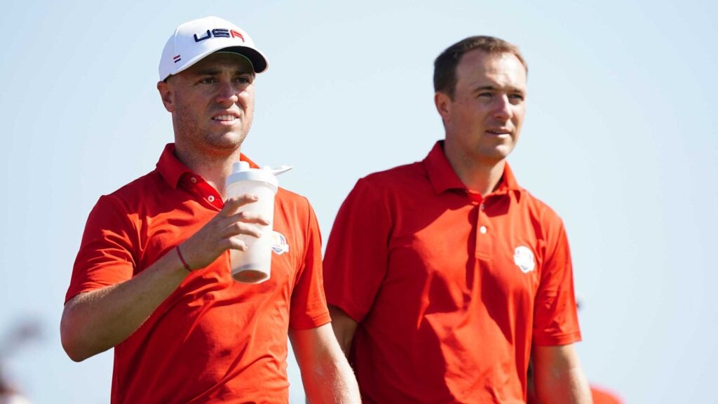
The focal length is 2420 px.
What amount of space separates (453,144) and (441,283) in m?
1.40

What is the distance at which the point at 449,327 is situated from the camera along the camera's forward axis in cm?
1303

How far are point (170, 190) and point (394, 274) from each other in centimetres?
236

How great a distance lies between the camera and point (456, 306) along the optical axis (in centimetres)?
1312

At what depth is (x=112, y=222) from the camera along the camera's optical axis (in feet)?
35.4

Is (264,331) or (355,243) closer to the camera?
(264,331)

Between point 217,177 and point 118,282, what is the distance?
132cm

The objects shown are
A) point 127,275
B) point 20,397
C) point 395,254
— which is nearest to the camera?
point 127,275

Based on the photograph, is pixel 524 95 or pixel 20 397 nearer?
pixel 524 95

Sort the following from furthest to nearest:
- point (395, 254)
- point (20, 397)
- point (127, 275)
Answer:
1. point (20, 397)
2. point (395, 254)
3. point (127, 275)

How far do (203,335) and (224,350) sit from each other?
117mm

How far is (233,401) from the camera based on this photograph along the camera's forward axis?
1062cm

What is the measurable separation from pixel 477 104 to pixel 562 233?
972 millimetres

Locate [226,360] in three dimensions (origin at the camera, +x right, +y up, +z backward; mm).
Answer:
(-585, -700, -10719)

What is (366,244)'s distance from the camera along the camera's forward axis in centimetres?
1342

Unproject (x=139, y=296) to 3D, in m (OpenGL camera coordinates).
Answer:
(-0.91, -0.39, -10.00)

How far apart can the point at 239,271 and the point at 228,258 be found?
120 centimetres

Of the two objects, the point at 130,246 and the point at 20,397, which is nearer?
the point at 130,246

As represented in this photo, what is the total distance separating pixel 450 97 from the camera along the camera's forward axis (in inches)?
571

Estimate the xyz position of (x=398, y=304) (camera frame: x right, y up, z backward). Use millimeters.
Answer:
(216, -561, -13234)

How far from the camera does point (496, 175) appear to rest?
560 inches

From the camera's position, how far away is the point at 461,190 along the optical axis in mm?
13977

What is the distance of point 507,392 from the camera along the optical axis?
13.1 meters
